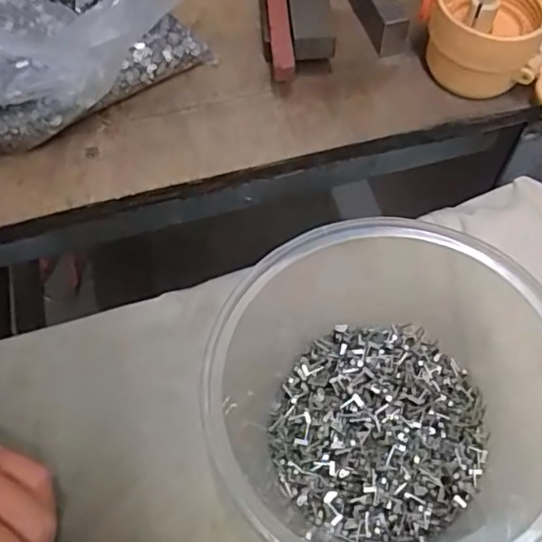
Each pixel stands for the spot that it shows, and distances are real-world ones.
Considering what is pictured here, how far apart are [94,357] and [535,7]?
308 millimetres

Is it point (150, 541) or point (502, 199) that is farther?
point (502, 199)

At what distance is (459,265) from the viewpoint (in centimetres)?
30.4

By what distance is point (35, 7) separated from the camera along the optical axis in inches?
13.82

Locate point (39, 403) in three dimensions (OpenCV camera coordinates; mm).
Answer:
(-110, 64, 295)

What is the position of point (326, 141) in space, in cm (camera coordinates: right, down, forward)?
(3.2, -7.3, 32.9)

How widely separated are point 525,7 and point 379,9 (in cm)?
8.4

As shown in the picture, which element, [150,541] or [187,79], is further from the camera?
[187,79]

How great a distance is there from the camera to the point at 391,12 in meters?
0.343

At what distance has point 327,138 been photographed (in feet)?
1.083

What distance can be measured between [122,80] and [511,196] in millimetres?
234

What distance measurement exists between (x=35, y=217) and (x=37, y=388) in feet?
0.285

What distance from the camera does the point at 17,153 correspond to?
1.097 ft

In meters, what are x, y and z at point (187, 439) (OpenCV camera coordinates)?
(-0.037, 0.077, 0.272)

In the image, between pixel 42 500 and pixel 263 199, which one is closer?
pixel 42 500

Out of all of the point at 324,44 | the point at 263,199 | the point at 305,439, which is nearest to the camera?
the point at 305,439

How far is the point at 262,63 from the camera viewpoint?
14.36 inches

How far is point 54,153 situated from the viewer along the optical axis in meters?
0.336

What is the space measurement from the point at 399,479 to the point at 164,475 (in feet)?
0.343

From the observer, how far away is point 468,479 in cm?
25.6

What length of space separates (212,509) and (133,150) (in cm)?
19.2

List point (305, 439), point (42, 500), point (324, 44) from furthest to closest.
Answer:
point (324, 44) > point (305, 439) > point (42, 500)

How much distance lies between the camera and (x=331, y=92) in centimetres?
34.7
